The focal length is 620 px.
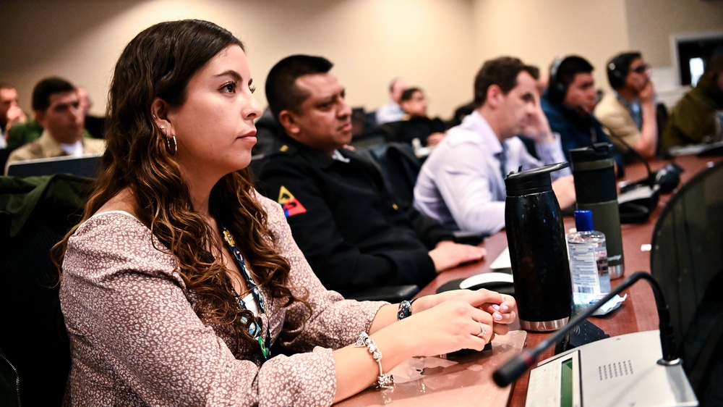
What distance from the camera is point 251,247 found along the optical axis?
1.23 m

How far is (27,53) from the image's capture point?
8.21m

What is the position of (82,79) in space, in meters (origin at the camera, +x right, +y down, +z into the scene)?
(-3.72, -1.65, 8.29)

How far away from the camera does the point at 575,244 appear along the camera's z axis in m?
1.15

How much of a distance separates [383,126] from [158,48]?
508 centimetres

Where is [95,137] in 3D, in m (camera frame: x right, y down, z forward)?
(-2.39, -0.59, 5.60)

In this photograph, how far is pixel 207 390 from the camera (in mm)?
852

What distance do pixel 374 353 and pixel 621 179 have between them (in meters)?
2.51

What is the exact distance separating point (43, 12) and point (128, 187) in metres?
8.36

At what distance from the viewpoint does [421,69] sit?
31.6 feet

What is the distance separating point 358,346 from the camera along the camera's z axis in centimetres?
94

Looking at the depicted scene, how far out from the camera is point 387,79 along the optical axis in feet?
30.9

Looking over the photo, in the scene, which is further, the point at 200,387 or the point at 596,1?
the point at 596,1

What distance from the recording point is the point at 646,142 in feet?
13.5

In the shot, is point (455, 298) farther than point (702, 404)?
Yes

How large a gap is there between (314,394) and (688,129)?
415 centimetres

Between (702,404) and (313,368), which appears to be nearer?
(702,404)

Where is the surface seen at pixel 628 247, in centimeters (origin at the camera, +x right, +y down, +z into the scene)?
(68, 11, 158)

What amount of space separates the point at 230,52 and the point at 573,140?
2949 mm

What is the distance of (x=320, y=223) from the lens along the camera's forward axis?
1836 mm

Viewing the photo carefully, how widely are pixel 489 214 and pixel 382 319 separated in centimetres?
119

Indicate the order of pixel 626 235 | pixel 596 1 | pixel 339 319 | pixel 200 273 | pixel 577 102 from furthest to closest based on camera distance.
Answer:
pixel 596 1 > pixel 577 102 > pixel 626 235 > pixel 339 319 > pixel 200 273

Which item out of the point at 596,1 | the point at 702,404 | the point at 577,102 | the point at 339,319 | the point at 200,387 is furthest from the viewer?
the point at 596,1
